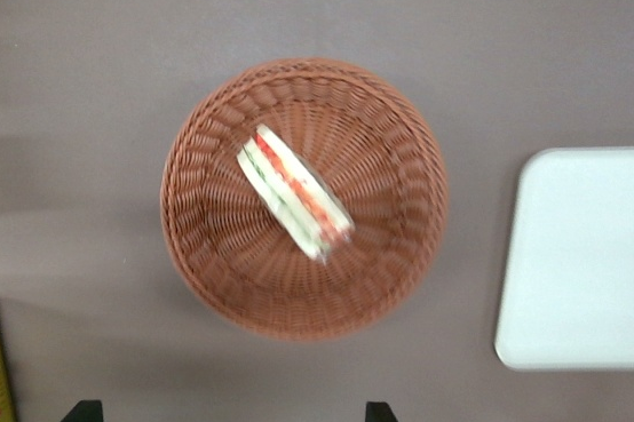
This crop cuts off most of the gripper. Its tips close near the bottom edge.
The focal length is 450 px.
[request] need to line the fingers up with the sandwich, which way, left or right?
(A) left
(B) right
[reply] (B) right
